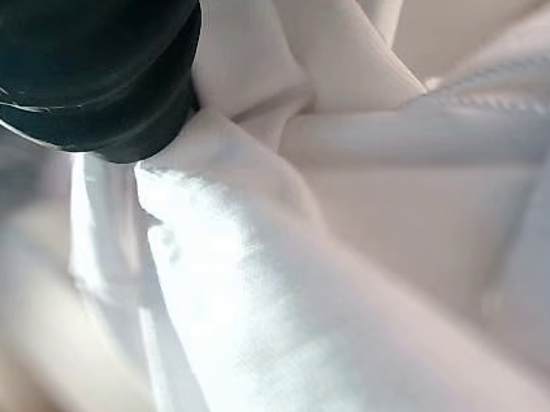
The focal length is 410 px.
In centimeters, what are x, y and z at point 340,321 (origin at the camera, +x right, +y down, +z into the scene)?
(1.2, 2.1, 8.0)

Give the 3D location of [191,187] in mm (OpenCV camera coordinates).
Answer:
(-17, -4, 81)

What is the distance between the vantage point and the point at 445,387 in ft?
0.26

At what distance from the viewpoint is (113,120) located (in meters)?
0.06

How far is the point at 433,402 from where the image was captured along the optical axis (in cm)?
7.5

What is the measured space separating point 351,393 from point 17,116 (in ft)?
0.24

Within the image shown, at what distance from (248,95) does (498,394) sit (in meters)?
0.07

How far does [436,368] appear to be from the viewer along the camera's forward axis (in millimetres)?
79

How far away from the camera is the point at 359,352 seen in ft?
0.25

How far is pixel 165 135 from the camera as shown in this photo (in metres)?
0.08

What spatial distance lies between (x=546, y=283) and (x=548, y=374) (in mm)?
19

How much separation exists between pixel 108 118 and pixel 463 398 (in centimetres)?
7.6

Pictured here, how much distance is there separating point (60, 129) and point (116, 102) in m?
0.01

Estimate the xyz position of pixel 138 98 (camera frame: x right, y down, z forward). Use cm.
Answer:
(-2.2, -1.8, 6.3)

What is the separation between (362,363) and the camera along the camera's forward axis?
7.7 centimetres

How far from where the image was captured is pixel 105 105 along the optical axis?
0.205ft

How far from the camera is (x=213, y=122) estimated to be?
0.274 ft

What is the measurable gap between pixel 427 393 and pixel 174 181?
5.9cm
